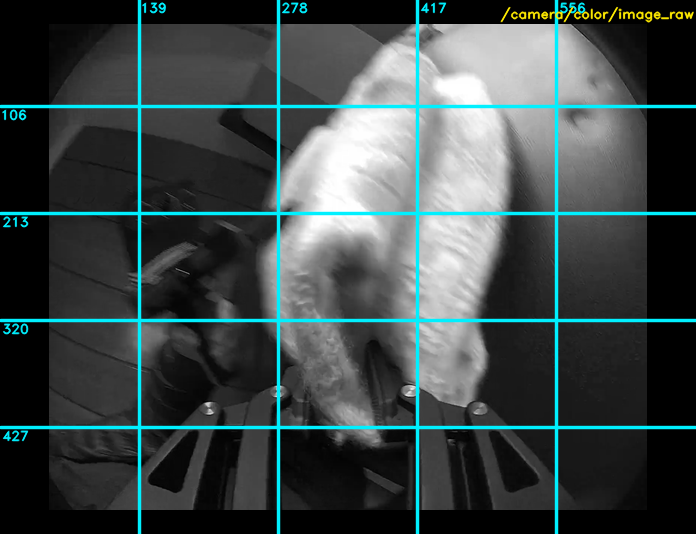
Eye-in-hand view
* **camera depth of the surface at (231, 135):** 4.1 feet
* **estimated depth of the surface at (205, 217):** 4.2 feet
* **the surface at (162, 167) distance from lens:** 3.6 feet
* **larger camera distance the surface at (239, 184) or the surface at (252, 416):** The surface at (239, 184)
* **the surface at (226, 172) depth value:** 4.6 feet
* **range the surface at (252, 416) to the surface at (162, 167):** 6.1 feet
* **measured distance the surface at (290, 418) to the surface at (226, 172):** 6.0 feet
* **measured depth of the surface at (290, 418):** 0.2 feet
